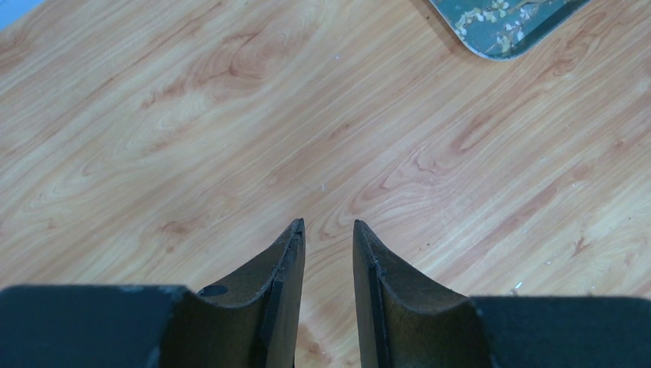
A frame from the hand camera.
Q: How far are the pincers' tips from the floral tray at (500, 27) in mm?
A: The floral tray is 297 millimeters away.
